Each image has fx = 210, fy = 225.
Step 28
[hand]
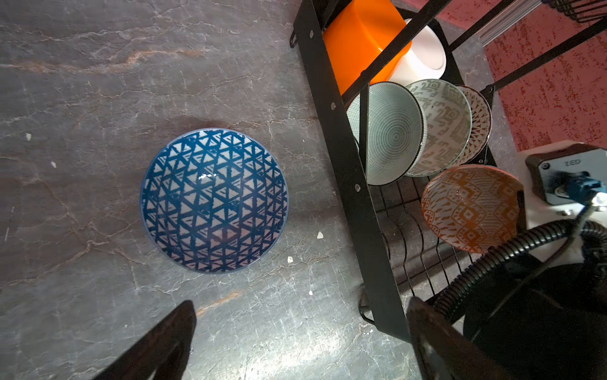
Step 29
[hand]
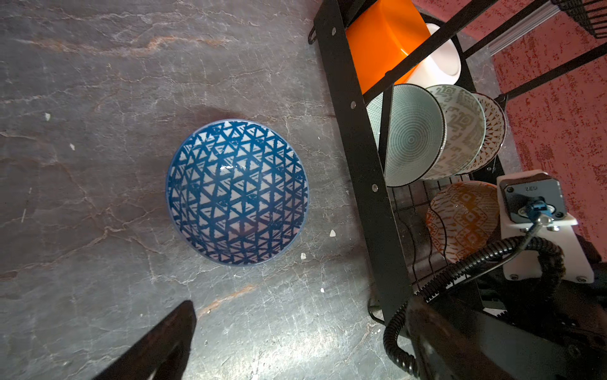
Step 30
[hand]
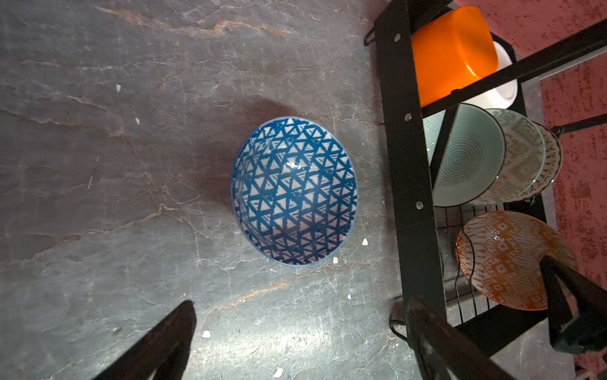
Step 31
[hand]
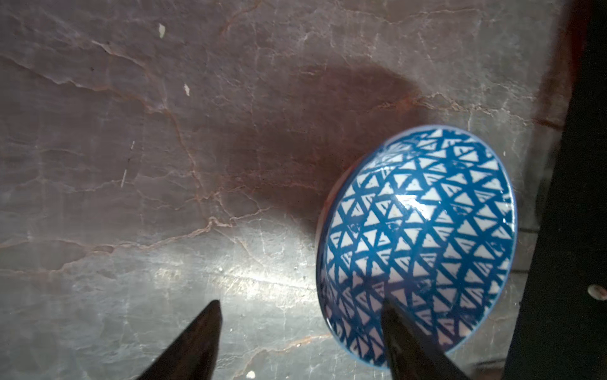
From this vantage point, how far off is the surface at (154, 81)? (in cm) approximately 11.6cm
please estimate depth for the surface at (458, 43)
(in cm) approximately 15.8cm
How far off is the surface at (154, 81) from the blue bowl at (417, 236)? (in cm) approximately 18.9cm
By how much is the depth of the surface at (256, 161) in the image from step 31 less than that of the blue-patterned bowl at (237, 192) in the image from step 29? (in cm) 8.9cm
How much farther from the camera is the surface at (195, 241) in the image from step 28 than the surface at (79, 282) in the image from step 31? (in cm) 7.7cm
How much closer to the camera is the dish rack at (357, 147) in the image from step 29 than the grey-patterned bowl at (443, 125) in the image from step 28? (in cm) 4.7cm
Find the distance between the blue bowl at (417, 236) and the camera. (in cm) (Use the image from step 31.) approximately 15.4cm
